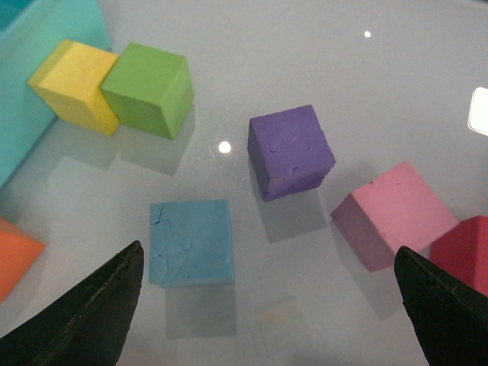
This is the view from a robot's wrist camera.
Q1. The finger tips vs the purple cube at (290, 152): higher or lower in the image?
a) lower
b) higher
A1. a

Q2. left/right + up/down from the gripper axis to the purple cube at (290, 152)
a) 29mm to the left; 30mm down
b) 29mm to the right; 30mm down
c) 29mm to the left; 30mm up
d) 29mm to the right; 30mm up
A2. b

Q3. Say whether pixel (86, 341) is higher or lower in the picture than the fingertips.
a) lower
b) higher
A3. a

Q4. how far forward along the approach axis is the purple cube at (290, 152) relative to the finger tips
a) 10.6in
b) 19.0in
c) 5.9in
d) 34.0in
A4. c

